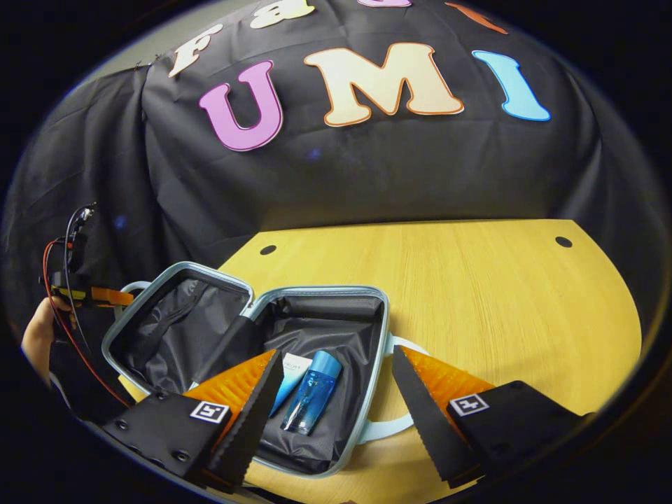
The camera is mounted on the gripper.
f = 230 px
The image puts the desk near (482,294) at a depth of 36.3 cm.
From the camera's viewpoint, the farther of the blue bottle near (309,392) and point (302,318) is point (302,318).
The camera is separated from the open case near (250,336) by 33.4 cm.
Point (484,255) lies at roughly 46.1 cm from the camera.
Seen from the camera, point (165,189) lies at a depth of 71.1 cm.
